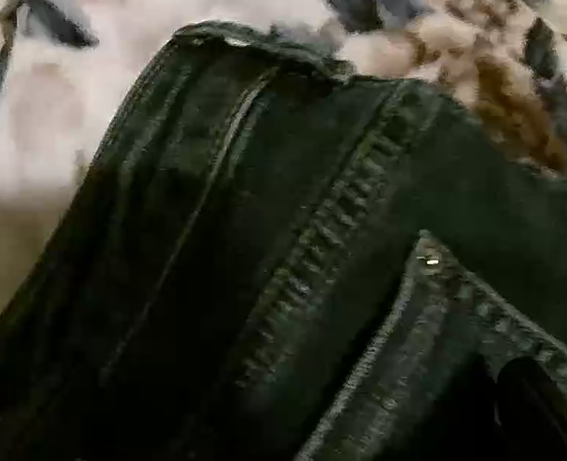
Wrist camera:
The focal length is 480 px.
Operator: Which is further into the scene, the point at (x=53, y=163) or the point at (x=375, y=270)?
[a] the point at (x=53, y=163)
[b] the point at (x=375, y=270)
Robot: a
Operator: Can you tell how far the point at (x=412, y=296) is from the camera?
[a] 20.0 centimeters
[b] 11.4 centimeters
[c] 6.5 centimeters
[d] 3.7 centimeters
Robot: b
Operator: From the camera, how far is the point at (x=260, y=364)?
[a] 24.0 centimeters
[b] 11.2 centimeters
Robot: b
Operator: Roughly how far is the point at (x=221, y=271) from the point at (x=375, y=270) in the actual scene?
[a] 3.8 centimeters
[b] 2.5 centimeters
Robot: a
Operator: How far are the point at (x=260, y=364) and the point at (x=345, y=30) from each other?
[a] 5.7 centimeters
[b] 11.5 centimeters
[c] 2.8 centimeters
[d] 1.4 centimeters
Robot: b
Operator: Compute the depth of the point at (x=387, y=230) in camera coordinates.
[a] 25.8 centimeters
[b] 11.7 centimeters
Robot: b
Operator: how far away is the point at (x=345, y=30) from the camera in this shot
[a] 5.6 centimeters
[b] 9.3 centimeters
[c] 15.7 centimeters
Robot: c
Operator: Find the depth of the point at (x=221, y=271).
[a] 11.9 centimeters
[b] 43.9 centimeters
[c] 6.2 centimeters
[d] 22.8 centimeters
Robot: a
